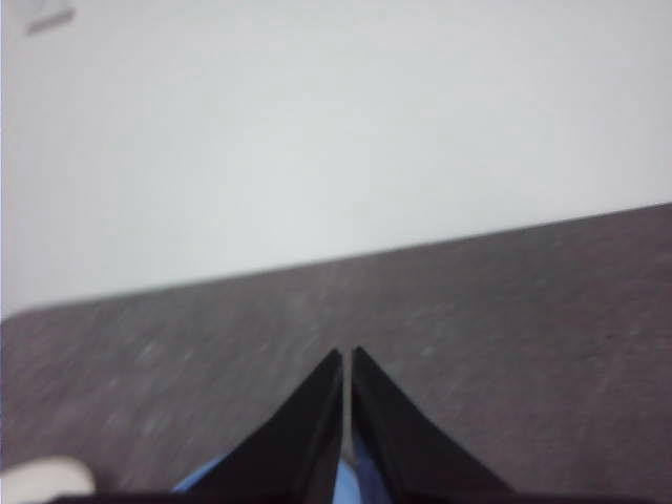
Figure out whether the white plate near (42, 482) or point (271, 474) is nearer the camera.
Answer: point (271, 474)
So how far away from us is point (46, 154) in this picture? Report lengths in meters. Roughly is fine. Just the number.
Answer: 0.79
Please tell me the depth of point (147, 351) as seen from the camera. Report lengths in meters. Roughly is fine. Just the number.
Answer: 0.69
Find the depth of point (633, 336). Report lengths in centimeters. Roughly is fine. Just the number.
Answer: 48
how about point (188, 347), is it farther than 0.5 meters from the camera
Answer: Yes
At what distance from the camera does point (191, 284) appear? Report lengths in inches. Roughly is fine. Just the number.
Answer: 34
